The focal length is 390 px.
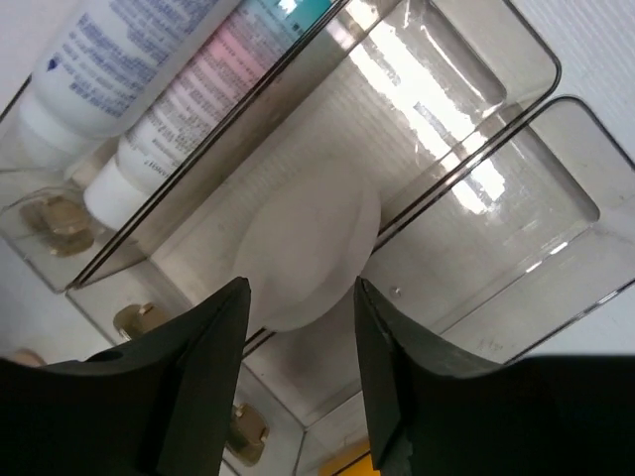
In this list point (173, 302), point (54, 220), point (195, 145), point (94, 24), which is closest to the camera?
point (94, 24)

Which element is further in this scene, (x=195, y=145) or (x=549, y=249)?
(x=549, y=249)

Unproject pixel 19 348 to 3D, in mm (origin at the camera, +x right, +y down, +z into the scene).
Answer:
(-223, 78, 287)

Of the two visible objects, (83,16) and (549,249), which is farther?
(549,249)

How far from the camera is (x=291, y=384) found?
0.26 metres

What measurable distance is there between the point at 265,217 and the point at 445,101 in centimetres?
11.2

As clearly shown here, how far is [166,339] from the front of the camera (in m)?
0.09

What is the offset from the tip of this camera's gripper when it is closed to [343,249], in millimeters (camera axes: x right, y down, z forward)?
(16, -14, 3)

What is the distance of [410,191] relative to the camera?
0.21 m

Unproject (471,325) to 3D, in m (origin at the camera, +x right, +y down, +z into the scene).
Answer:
(0.090, 0.048, 0.227)

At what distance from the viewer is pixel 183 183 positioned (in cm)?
18.3

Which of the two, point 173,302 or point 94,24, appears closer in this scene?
point 94,24

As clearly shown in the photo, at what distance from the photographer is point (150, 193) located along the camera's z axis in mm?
199

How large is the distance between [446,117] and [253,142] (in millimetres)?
104

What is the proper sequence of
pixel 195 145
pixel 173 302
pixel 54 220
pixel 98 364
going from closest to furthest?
pixel 98 364
pixel 195 145
pixel 54 220
pixel 173 302

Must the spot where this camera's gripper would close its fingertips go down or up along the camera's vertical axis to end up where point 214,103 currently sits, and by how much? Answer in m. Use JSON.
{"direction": "up", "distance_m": 0.080}

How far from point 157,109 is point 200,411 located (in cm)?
14.4

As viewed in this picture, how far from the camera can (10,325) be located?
0.933 feet

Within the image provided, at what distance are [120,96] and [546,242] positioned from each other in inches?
8.68

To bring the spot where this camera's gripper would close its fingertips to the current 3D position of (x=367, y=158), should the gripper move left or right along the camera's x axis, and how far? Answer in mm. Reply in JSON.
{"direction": "right", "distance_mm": 34}

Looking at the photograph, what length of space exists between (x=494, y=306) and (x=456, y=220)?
0.182 ft

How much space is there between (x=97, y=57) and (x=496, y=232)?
205mm

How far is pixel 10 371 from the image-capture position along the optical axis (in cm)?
3.8

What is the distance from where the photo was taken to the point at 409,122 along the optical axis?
0.678 ft

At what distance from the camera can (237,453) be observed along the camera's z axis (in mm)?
216

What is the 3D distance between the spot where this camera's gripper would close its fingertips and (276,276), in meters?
0.03

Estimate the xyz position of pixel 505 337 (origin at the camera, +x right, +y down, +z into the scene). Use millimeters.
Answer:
(110, 55, 225)
